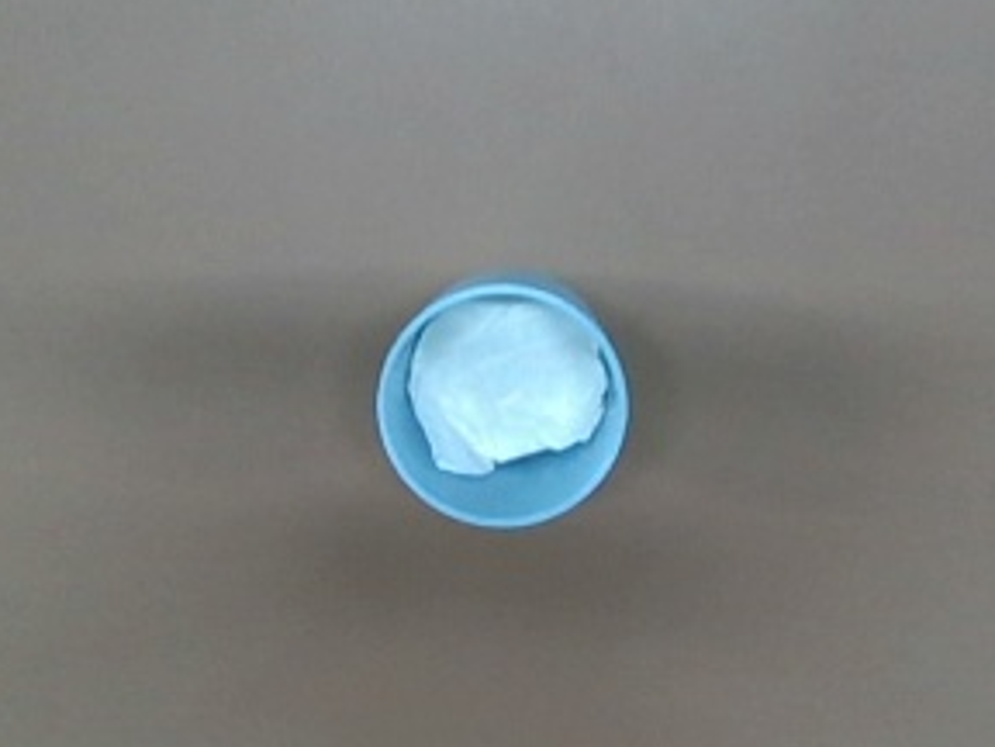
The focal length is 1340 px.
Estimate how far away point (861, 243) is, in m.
0.513
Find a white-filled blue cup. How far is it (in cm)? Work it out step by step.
Position in the image: (526, 492)
Edge pixels: (417, 315), (593, 491)
Size in the image = √((593 - 417)² + (491 - 315)²) = 249 px
True size ≈ 8.6 cm
Distance from the camera = focal length × true size / size in the image = 1340 × 8.6 / 249 = 46.3 cm
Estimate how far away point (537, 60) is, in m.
0.503
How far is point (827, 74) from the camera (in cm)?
50.1
